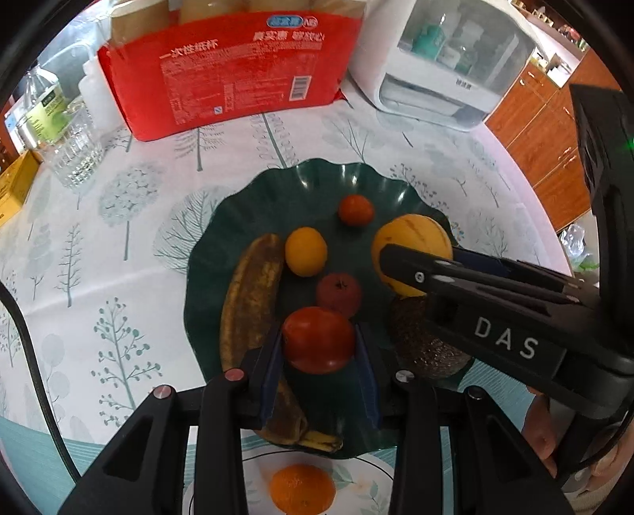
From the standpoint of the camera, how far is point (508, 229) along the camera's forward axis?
10.71 inches

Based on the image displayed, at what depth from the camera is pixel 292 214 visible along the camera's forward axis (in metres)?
0.199

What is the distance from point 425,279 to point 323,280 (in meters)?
0.075

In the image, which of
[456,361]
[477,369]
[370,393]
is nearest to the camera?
[370,393]

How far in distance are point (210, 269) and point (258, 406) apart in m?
0.113

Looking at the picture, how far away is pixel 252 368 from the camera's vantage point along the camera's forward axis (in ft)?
0.280

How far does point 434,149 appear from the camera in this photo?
0.967 feet

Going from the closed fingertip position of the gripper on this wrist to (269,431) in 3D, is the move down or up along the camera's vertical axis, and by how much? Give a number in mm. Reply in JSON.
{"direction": "down", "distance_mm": 56}

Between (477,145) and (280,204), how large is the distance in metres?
0.400

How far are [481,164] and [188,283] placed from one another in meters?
0.446

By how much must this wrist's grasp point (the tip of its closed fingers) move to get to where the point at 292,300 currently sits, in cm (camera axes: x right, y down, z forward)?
(-1.7, -1.2, 4.7)

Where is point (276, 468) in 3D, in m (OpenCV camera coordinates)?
(-0.029, 0.150, 0.136)

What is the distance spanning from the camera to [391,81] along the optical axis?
0.251 metres

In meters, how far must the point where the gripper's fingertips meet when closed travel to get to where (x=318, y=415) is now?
0.066

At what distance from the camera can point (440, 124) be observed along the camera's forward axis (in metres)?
0.329

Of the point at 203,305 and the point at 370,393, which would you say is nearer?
the point at 370,393

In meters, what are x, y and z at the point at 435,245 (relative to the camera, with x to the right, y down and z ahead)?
(0.070, -0.013, 0.131)

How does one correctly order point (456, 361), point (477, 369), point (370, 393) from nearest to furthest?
1. point (370, 393)
2. point (456, 361)
3. point (477, 369)

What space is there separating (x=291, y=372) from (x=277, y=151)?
8.42 inches

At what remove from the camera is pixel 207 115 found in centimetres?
22.3

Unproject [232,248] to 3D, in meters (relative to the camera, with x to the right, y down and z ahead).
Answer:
(-0.061, -0.014, 0.170)

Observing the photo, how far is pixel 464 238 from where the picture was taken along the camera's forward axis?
0.794ft

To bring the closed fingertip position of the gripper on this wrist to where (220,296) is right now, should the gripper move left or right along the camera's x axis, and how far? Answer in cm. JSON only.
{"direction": "left", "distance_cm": 6.3}

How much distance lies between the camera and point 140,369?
14.2 cm

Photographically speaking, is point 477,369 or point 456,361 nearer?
point 456,361

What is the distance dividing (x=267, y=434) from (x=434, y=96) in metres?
0.441
